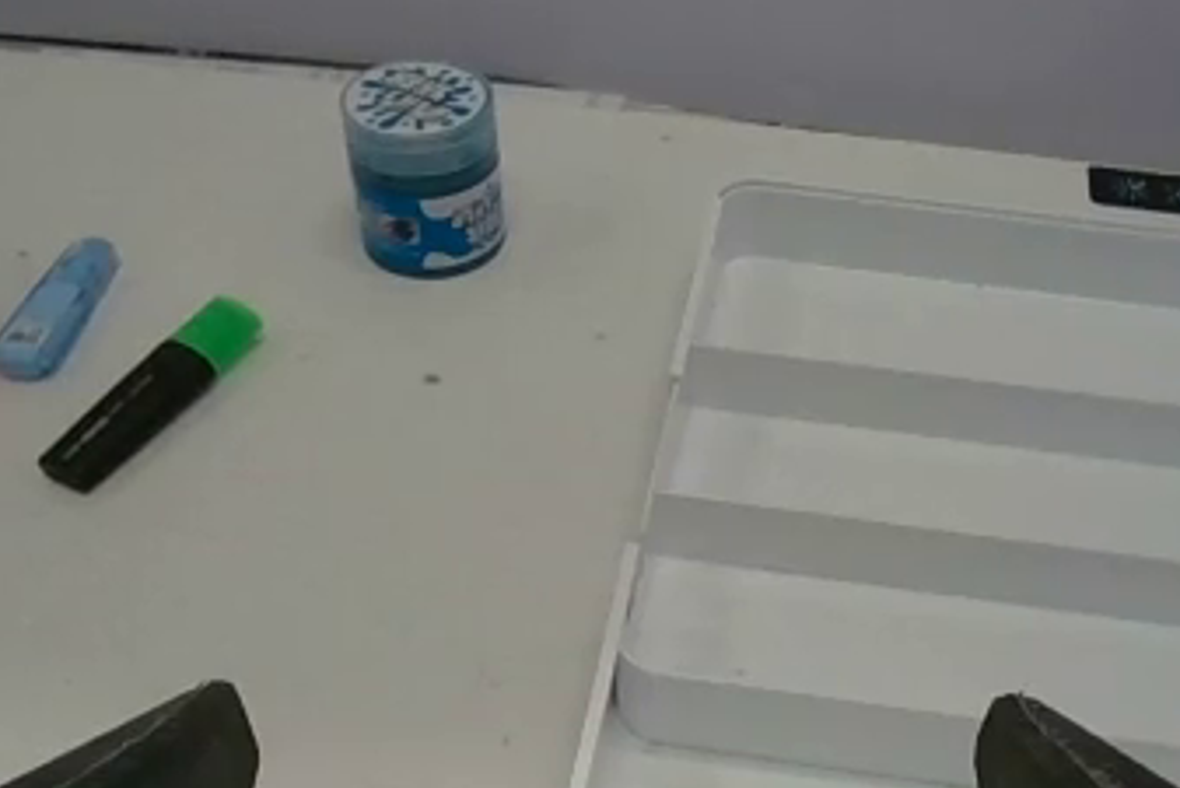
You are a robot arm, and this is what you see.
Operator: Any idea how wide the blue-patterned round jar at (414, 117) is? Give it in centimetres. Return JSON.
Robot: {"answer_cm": 6.0}
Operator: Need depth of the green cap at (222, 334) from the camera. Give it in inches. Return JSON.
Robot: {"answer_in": 21.8}
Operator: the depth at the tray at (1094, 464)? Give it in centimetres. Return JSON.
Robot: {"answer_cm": 53.0}
